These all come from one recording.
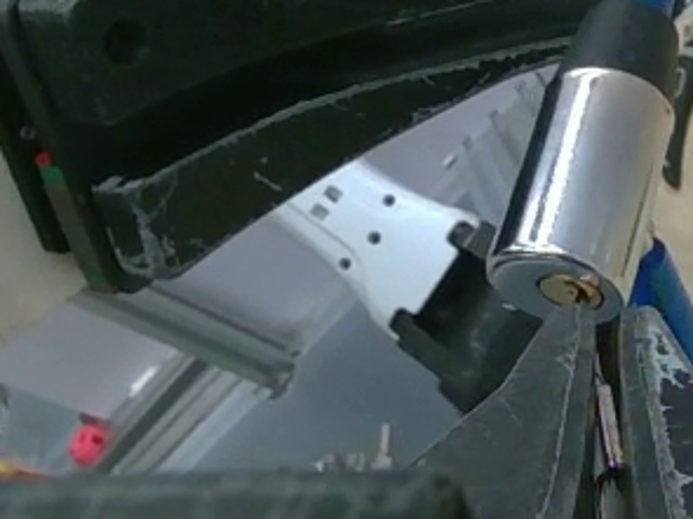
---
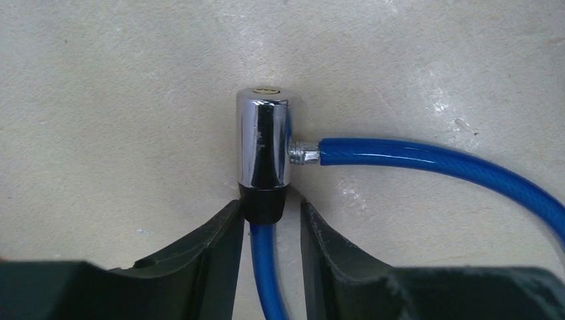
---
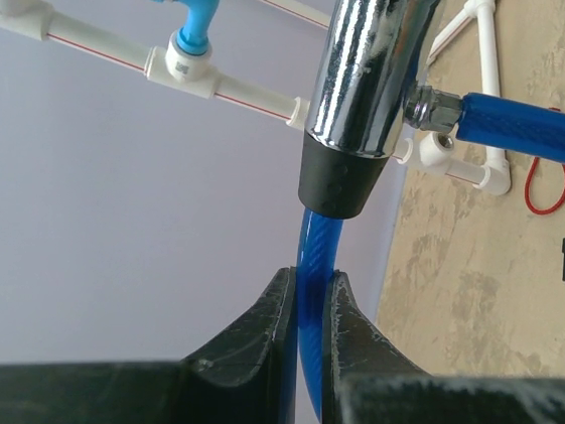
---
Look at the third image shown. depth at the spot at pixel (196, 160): 77 centimetres
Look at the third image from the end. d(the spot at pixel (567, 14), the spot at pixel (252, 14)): 6 centimetres
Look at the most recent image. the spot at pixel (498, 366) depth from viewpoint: 51 centimetres
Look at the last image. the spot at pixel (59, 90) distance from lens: 72 centimetres
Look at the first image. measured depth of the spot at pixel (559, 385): 10 centimetres
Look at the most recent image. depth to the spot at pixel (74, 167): 73 centimetres
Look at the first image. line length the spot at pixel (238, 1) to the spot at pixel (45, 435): 106 centimetres
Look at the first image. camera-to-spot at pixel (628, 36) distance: 17 centimetres
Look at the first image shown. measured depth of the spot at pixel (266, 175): 20 centimetres
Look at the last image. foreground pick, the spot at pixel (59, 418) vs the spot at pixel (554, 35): the spot at pixel (59, 418)
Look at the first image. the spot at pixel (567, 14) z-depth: 21 centimetres
